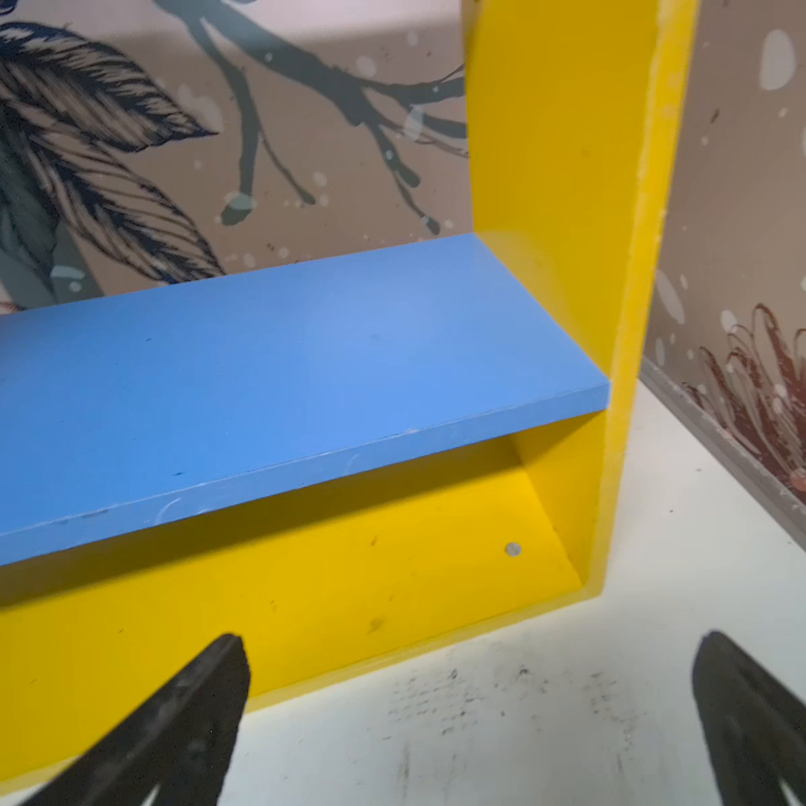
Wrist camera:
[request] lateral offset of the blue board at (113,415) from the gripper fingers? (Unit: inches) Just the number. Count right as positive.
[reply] -6
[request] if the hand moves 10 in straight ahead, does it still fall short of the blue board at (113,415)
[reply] no
